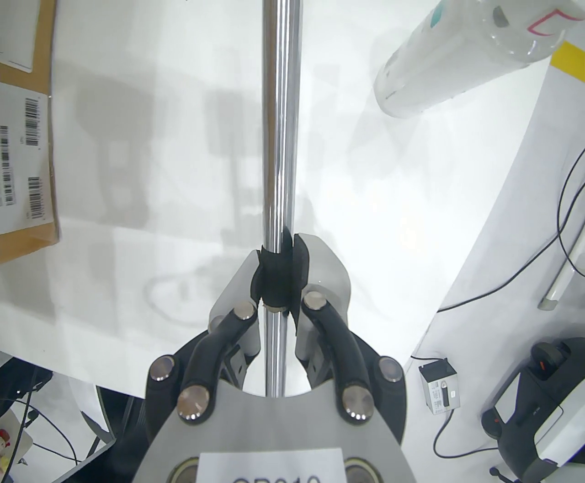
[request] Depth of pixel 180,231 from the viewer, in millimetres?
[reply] 187 millimetres
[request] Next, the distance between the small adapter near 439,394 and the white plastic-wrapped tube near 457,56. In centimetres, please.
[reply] 116 centimetres
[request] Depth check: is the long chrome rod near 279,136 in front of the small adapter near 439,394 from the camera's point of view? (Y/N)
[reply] Y
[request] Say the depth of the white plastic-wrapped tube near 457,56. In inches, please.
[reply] 3 inches
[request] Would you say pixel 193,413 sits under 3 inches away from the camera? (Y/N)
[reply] Y
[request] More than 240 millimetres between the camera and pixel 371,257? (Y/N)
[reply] N
